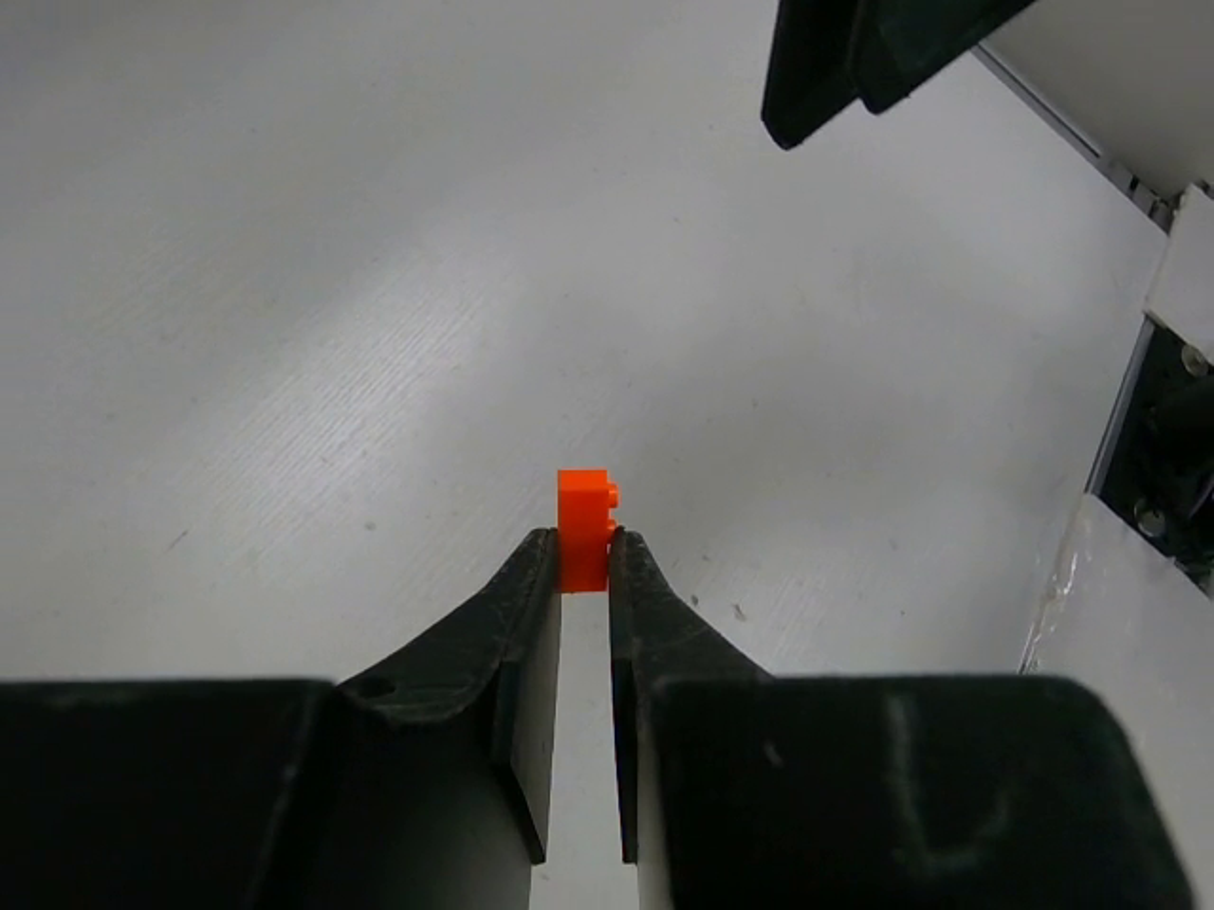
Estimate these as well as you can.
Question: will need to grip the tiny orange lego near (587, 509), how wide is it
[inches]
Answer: 0.4 in

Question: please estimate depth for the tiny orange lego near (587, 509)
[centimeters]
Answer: 14.4 cm

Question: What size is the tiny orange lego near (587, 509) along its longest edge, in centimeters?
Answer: 2.4 cm

